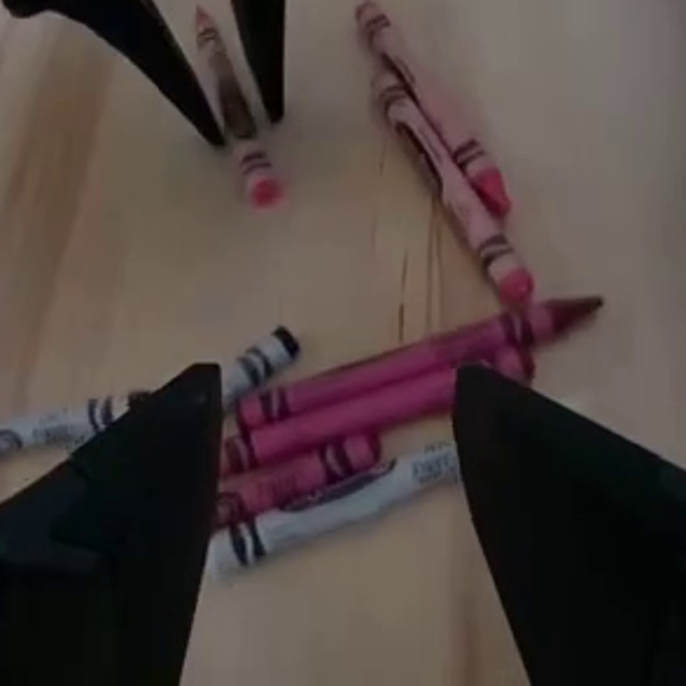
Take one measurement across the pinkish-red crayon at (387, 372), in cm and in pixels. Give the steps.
Actual span ≈ 9.2 cm
Endpoints: (238, 422), (603, 301)
Span in the image = sqrt((603 - 238)^2 + (422 - 301)^2) = 385 px
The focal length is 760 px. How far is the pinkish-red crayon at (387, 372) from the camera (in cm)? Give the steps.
Distance = focal length * actual span / span in the image = 760 * 9.2 / 385 = 18.2 cm
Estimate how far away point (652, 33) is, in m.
0.223
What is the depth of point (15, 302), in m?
0.226
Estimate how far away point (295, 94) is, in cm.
24.3
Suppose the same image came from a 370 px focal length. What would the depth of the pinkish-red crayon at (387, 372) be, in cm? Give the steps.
Distance = focal length * actual span / span in the image = 370 * 9.2 / 385 = 8.8 cm
